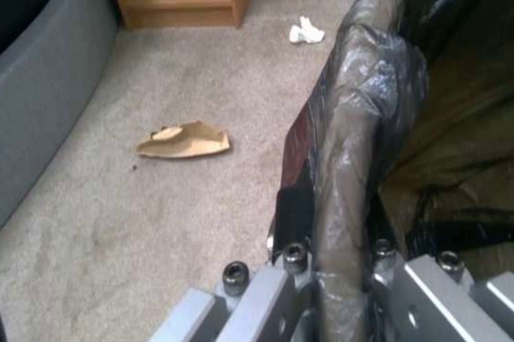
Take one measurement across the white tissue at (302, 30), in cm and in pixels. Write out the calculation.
Actual span ≈ 10.2 cm
Opposite edges: (290, 30), (322, 30)
Apparent span = 322 - 290 = 32 px
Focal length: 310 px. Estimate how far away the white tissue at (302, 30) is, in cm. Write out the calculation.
Distance from the camera = focal length * actual span / apparent span = 310 * 10.2 / 32 = 98.8 cm
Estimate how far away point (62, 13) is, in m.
0.79
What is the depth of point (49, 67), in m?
0.76
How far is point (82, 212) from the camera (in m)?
0.68
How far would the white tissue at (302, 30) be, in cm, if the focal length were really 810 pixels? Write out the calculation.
Distance from the camera = focal length * actual span / apparent span = 810 * 10.2 / 32 = 258.2 cm
